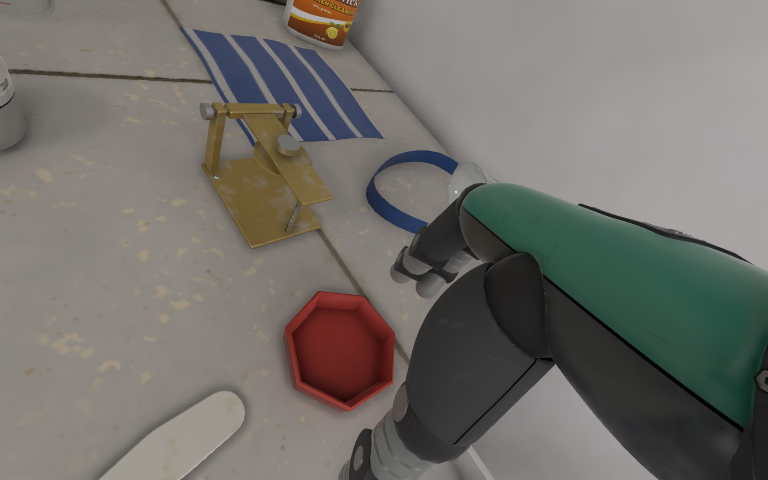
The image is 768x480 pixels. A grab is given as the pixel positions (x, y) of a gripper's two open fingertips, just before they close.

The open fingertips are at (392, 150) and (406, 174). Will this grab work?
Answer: Yes

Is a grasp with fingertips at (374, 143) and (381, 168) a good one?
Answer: No

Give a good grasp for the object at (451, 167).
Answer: [[403, 150], [415, 174]]

